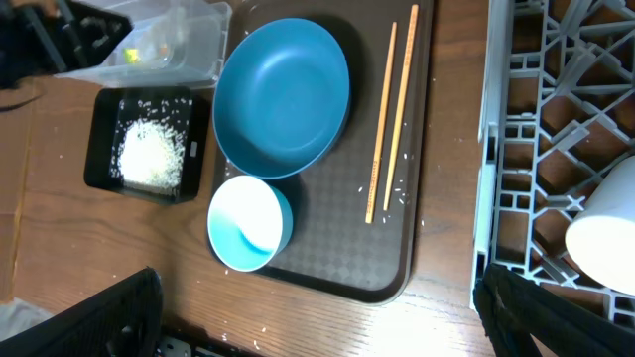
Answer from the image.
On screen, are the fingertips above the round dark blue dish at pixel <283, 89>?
no
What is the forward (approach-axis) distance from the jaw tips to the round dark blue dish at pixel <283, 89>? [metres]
0.38 m
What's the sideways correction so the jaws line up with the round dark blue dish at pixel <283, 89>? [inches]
2 in left
